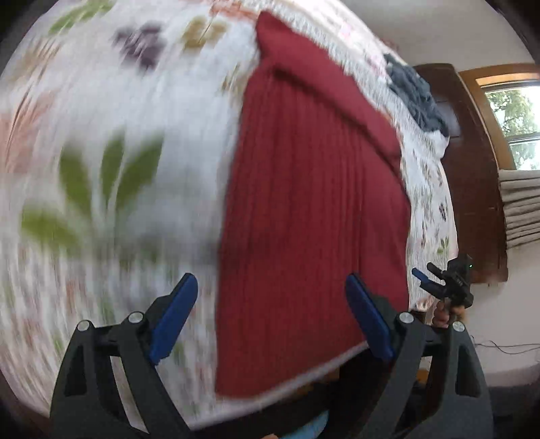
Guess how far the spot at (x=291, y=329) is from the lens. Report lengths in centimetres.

18.8 centimeters

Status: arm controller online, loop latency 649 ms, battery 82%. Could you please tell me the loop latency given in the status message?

649 ms

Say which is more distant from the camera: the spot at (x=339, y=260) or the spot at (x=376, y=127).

the spot at (x=376, y=127)

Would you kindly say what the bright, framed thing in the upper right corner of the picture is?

A window

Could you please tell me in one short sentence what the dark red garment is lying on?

The dark red garment is lying on a bed with a floral cover.

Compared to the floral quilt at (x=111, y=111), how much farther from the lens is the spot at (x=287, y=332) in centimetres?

8.3 centimeters

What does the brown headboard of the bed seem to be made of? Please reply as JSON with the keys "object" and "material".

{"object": "headboard", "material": "wood"}

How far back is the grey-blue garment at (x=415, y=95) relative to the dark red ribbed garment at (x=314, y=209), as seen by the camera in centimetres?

55.3 centimeters

